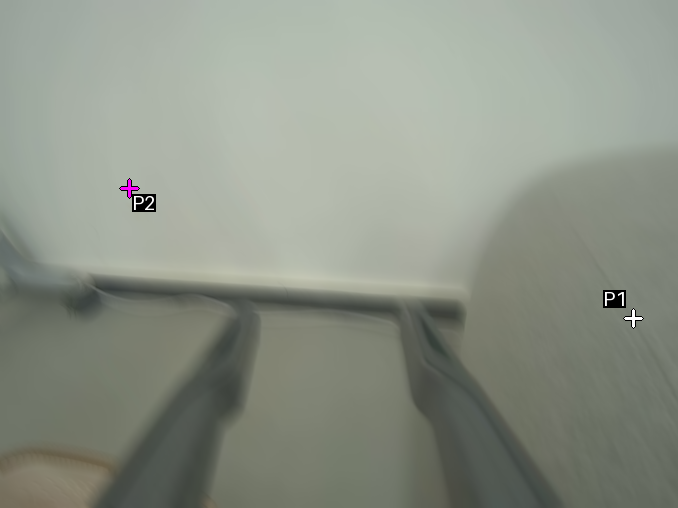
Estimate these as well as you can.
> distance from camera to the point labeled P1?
~15.7 centimeters
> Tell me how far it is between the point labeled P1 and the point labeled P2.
~70.7 centimeters
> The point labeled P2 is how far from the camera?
~61.9 centimeters
